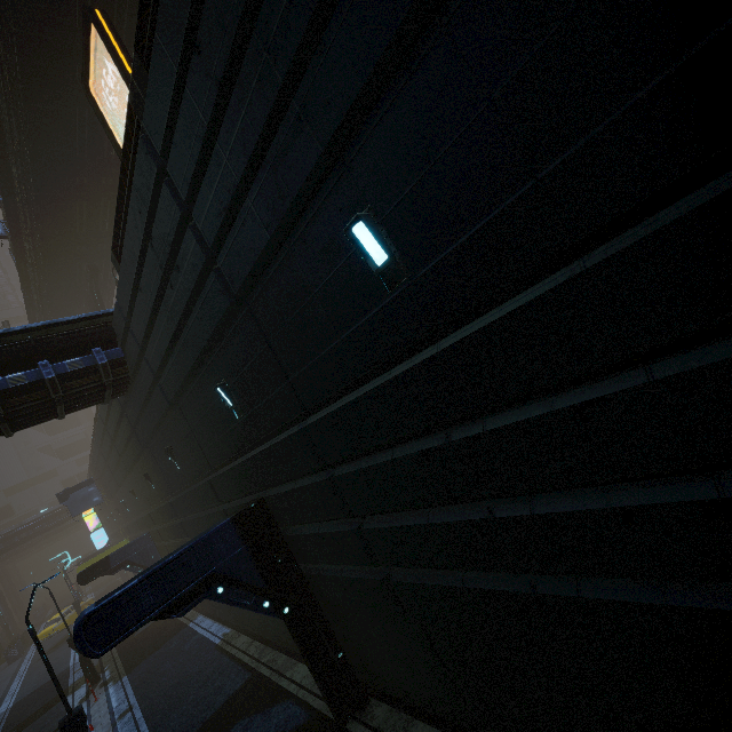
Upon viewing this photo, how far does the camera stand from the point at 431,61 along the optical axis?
315 cm

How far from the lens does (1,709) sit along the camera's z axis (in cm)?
2164

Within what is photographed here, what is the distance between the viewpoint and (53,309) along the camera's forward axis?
28281 mm

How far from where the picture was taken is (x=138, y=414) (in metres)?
13.7

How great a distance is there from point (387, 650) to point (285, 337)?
20.8ft

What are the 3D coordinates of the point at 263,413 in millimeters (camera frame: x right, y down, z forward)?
(-2061, 955, 7367)

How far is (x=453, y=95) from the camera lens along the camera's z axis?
3.13 metres

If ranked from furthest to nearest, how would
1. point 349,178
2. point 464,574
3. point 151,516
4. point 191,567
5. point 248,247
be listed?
point 151,516 → point 191,567 → point 248,247 → point 464,574 → point 349,178

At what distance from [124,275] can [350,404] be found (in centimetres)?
819

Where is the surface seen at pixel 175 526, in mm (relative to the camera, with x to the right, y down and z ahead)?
(-8219, 6936, 15797)

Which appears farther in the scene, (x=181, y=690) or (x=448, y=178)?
(x=181, y=690)

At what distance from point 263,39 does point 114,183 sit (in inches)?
885

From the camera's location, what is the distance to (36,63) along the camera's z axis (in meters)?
14.2

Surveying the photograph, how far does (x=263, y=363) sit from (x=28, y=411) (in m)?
9.01

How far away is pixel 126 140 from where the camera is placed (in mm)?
8055

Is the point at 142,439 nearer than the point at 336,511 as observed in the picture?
No

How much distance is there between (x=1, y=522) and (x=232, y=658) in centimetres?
8995

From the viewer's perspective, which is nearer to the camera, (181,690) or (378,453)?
(378,453)

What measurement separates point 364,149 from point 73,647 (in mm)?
24923

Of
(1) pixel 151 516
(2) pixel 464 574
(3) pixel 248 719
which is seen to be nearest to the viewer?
(2) pixel 464 574

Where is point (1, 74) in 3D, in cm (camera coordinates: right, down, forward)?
(-1421, -1136, 1428)

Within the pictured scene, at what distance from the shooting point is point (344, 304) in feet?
15.8

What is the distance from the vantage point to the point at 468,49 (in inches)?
116
